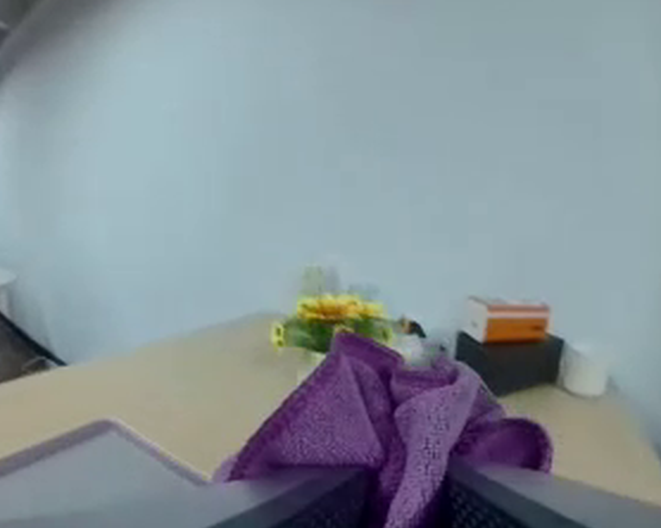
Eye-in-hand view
Prompt: From the camera, how far is the cloth at 374,419?
Response: Approximately 9.6 centimetres.

Prompt: which one is more distant the surface at 495,84 or the surface at 433,462
Response: I'd go with the surface at 495,84.

Prompt: is the camera less than 46 centimetres away from the surface at 300,3
Response: no

Prompt: Which of these is closer to the viewer: the surface at 493,120 or the surface at 521,457?
Response: It's the surface at 521,457.

Prompt: what depth is the surface at 231,51 at
Response: Depth: 116.1 centimetres.

Prompt: I want to know how far the surface at 495,84 is from the cloth at 374,419.
Response: Roughly 91.3 centimetres.

Prompt: Say the depth of the surface at 200,41.
Response: Approximately 123.6 centimetres.

